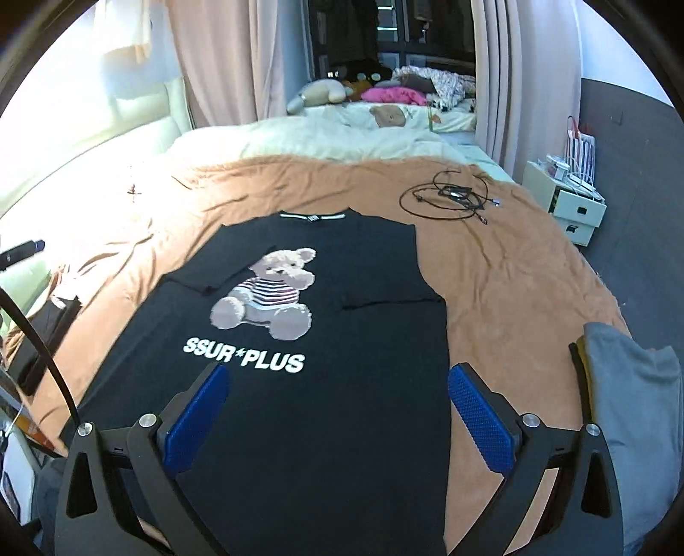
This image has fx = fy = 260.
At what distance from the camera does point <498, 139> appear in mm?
1225 millimetres.
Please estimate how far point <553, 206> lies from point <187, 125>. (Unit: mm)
2333 millimetres.
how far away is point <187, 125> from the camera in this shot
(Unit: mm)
1312 millimetres.
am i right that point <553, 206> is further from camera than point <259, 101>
Nope.
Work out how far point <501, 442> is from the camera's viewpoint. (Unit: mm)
62 millimetres.
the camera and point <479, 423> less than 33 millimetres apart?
Nope.
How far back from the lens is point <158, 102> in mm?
1037 millimetres.
